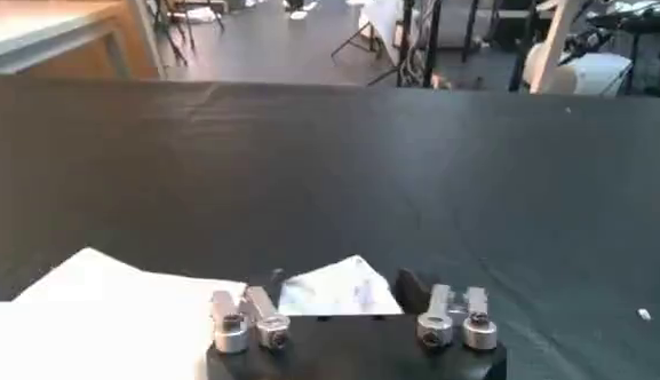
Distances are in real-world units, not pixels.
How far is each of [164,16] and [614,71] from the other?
391.6 centimetres

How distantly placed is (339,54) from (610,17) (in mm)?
2391

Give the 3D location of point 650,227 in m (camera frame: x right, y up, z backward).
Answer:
(0.226, -0.026, -0.263)

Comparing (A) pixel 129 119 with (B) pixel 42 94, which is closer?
(A) pixel 129 119

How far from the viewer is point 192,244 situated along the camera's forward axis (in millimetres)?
253

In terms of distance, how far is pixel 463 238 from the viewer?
256mm

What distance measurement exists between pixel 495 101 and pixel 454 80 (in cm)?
260.5

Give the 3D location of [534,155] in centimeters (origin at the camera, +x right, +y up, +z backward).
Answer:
(18.7, 3.2, -34.1)

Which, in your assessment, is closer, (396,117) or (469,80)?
(396,117)

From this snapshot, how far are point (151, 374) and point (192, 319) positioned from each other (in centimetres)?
3.3

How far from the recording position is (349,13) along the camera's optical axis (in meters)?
4.711

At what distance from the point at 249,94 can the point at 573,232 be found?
1.205 ft

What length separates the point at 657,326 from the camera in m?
0.201

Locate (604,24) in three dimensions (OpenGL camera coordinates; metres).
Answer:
(0.851, 0.512, -1.153)

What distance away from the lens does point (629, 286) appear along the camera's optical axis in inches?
8.73

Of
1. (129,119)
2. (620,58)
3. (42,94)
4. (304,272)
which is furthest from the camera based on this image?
(620,58)

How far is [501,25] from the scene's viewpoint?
11.488ft

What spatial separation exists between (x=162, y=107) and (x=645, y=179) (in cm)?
48.5

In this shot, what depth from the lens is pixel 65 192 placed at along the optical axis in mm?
302

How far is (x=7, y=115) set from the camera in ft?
1.397

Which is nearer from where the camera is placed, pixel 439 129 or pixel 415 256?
pixel 415 256

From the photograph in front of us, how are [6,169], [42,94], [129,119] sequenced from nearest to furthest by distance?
[6,169] → [129,119] → [42,94]

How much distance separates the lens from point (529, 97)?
442mm
